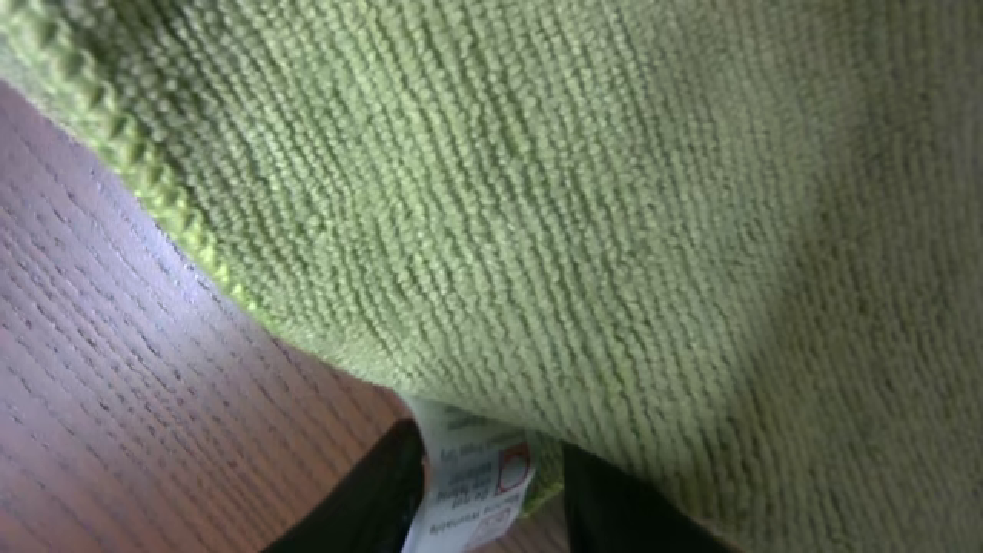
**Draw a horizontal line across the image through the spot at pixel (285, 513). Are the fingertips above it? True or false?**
True

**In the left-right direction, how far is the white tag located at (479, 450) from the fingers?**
Left 1 millimetre

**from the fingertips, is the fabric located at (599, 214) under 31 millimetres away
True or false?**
False

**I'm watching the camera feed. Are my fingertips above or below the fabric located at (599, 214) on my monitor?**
Below

